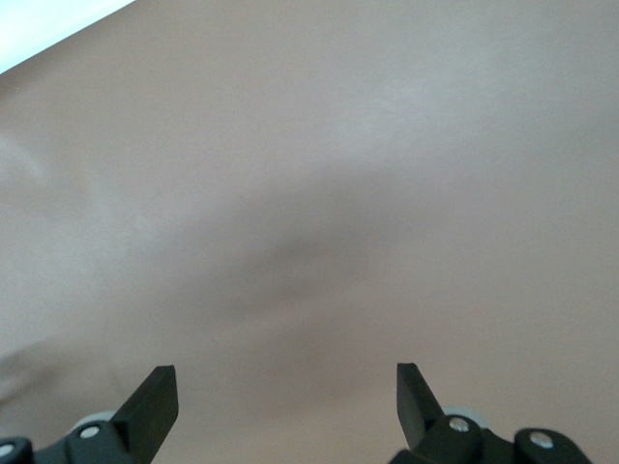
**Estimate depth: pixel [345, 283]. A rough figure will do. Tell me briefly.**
Around 52cm.

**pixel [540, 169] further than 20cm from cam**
Yes.

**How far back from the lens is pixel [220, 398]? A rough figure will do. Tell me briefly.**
Close to 59cm.

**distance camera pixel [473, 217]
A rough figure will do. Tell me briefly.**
Roughly 48cm from the viewpoint.

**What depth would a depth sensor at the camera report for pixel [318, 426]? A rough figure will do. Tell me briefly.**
It's 58cm away.

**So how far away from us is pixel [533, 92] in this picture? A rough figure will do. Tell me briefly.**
Roughly 44cm from the viewpoint.

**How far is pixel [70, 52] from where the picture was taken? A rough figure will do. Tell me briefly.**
Estimated at 50cm.

